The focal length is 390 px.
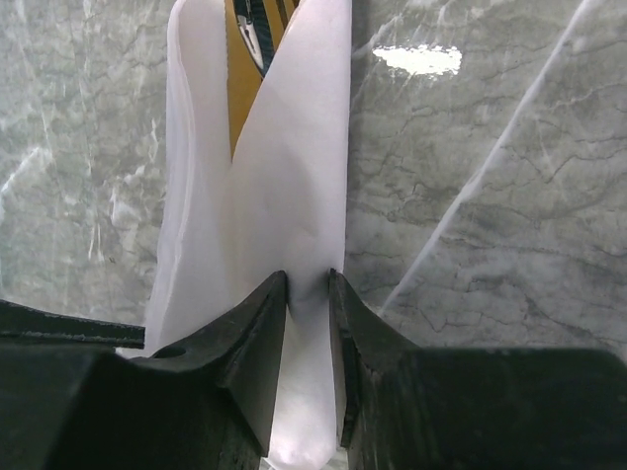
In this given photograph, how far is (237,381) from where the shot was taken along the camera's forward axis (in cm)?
7.5

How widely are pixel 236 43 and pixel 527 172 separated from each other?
0.350ft

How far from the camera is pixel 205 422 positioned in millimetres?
58

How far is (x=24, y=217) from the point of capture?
0.263m

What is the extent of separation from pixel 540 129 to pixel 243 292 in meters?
0.124

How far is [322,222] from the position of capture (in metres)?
0.142

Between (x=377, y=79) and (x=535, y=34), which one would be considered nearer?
(x=535, y=34)

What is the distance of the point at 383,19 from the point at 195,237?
4.24 inches

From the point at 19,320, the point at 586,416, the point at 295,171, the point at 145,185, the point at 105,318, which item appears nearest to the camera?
the point at 586,416

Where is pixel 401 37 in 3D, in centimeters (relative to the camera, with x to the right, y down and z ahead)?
(2.6, -5.9, 11.5)

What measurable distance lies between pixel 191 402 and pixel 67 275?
0.829 feet

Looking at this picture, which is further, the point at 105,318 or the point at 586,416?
the point at 105,318

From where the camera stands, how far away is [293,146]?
0.137 metres

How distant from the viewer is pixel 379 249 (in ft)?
0.458

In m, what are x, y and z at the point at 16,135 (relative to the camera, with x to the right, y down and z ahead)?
(-0.181, -0.061, 0.237)

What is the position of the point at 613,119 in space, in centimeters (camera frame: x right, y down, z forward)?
(7.6, -2.9, 9.6)

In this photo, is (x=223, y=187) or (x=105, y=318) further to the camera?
(x=105, y=318)

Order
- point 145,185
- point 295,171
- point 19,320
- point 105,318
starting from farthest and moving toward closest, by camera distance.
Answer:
point 105,318, point 145,185, point 295,171, point 19,320

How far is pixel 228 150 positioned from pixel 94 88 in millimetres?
92

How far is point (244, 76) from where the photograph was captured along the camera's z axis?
0.141 meters

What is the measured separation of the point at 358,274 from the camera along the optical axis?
14.7 centimetres

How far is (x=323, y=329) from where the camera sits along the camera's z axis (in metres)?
0.155

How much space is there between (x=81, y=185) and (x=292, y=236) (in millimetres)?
144
